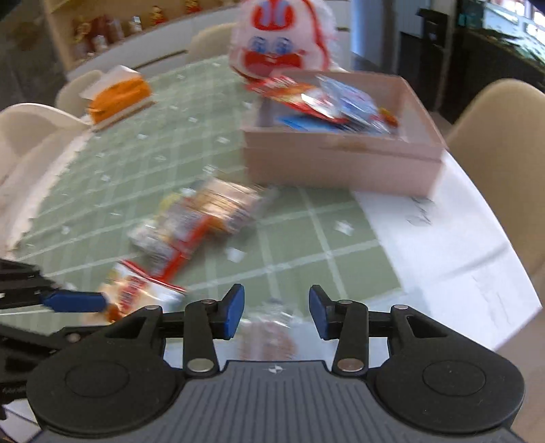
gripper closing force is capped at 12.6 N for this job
For the spot at pixel column 144, row 292 and the spot at pixel column 351, row 148, whose distance to the camera is larger?
The spot at pixel column 351, row 148
what depth is the pink box at column 341, row 160 at
(Unit: centimeters)
About 22.7 cm
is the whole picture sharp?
no, the background looks a bit soft and blurry.
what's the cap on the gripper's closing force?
it's capped at 12.6 N.
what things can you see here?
snack packets, an open box, a tissue pack, a red and white bag, chairs and a gripper
Compared to the point at column 279, row 41, how much farther from the lens is the orange tissue box at column 119, row 95? (Unit: centimeters)
About 7.9 cm
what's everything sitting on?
a table with a green and white cover that has little purple flowers on it.
